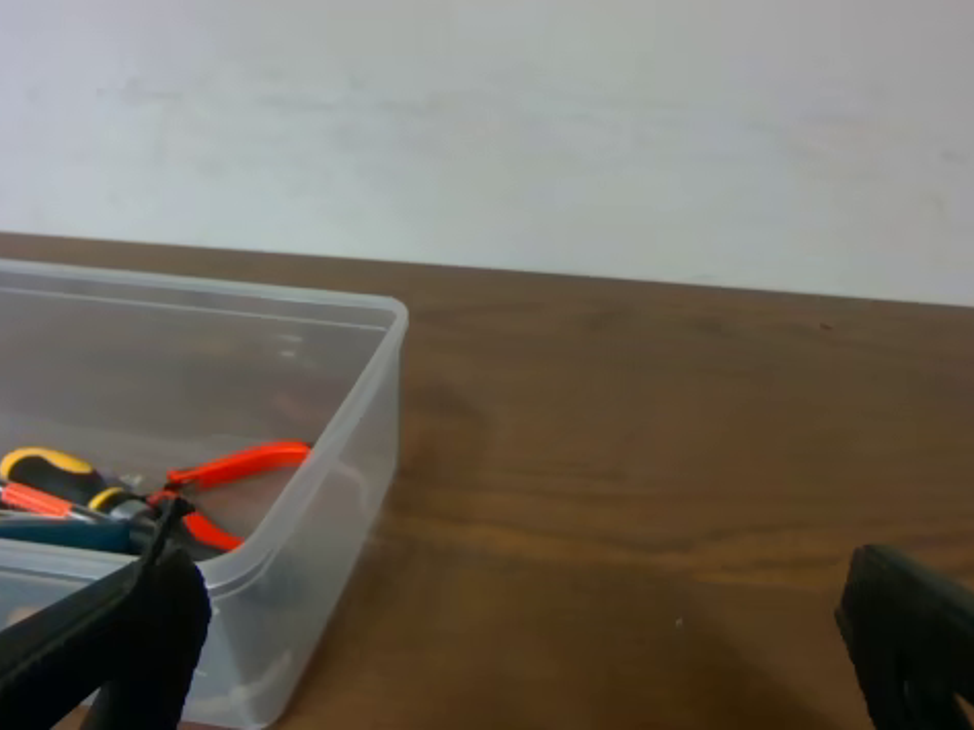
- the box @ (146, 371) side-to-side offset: Left: 21 centimeters
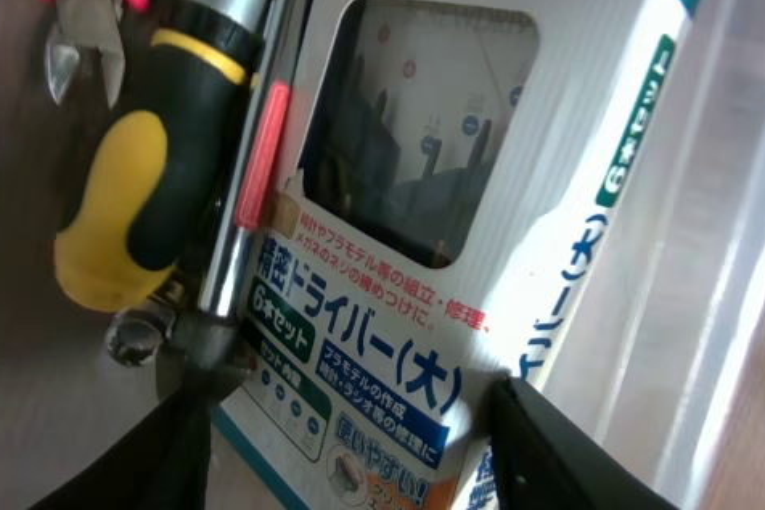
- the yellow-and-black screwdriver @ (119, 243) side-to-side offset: Left: 5 centimeters
